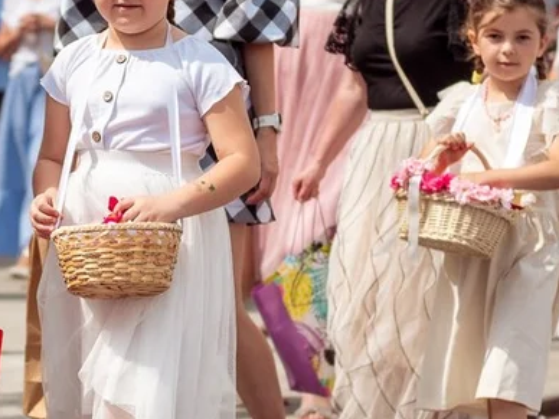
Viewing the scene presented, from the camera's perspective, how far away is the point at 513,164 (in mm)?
11122

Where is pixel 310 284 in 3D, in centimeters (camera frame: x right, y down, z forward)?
(12, 28, 1358)

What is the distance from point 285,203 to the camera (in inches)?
556

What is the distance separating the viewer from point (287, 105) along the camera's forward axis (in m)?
14.6

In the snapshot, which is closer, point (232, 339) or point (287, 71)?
point (232, 339)

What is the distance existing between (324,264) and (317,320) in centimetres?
26

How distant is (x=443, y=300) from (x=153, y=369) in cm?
276

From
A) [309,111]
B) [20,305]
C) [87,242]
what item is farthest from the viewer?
[20,305]

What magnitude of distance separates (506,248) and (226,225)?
1.99 m

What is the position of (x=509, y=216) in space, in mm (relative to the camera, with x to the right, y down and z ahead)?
(681, 21, 10785)

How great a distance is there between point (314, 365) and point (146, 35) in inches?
175

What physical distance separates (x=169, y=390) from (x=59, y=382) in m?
0.76

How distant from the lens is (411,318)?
38.2 ft

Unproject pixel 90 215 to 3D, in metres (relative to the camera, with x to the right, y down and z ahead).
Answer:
(-0.47, 0.01, 9.07)

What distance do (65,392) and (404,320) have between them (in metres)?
2.42

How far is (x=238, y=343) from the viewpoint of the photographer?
10746 mm

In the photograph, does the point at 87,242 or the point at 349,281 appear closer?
the point at 87,242

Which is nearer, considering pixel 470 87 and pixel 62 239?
pixel 62 239

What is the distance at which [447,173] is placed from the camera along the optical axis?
431 inches

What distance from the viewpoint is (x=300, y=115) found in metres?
14.6

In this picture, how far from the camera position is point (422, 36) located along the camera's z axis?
12.0 meters

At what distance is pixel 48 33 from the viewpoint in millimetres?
22709

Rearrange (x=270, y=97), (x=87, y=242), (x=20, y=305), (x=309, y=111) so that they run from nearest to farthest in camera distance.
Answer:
(x=87, y=242) → (x=270, y=97) → (x=309, y=111) → (x=20, y=305)
